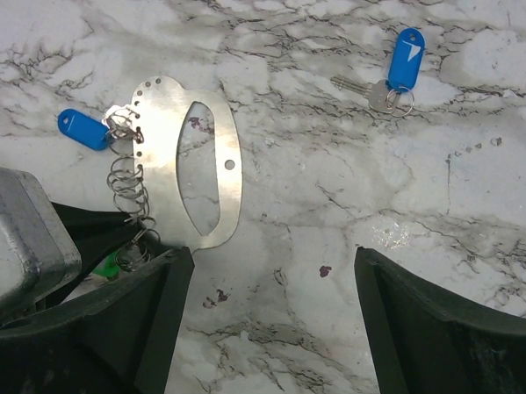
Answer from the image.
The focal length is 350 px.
Q1. Should someone behind the camera, looking the same way, grab the blue key at (81, 127) with their left or right hand to avoid reaching across their body?
a: right b: left
A1. b

Q2. Suppose a robot drags the blue key at (81, 127) a little to the left. Relative to the image, is that toward the centre or away from the centre?
a: away from the centre b: toward the centre
A2. a

Q3. Which is safer from a crop that removes the bottom part of the photo, the blue-headed key at (410, 43) or the blue key at (81, 127)?
a: the blue-headed key b: the blue key
A3. a

